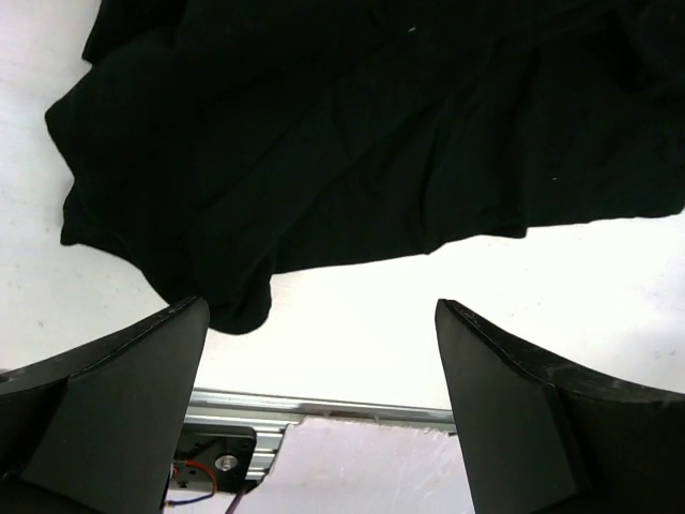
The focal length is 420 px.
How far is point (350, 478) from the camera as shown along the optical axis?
1.431 feet

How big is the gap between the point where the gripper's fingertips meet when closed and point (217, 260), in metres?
0.093

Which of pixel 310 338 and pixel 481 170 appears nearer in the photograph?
pixel 481 170

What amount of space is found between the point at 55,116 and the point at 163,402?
14.1 centimetres

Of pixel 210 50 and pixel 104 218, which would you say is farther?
pixel 104 218

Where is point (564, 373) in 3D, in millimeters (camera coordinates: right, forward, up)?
(45, 81, -22)

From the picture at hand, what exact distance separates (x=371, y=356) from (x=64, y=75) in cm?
27.7

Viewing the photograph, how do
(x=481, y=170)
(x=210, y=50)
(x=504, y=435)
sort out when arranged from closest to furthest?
(x=504, y=435) → (x=210, y=50) → (x=481, y=170)

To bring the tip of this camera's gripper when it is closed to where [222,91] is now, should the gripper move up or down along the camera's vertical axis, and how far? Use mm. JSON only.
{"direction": "up", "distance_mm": 88}

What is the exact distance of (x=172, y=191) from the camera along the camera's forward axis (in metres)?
0.214

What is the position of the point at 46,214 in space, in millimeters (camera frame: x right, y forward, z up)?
(-168, 242, 27)

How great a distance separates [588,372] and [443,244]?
0.224 metres

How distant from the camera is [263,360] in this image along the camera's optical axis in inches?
13.05

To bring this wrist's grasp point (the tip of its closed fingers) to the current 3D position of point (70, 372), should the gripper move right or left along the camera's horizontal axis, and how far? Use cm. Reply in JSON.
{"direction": "left", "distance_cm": 4.7}

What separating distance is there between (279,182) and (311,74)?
0.182 ft

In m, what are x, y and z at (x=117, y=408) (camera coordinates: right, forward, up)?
(-0.048, 0.091, -0.032)

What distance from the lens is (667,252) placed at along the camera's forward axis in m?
0.342

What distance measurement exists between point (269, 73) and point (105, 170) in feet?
0.290

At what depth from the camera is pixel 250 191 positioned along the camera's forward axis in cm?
21.8

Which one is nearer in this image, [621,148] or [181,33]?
[181,33]

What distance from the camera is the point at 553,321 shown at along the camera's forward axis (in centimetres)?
36.4

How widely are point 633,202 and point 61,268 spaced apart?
39.6cm

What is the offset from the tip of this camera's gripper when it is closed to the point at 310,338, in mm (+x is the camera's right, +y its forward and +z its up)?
(-13, 178, -44)

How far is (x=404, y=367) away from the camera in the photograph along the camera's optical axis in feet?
1.190

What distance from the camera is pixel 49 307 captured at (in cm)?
27.5

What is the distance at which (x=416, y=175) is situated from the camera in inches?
10.19

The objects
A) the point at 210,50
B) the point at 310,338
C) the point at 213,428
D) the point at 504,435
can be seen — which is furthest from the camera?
the point at 213,428
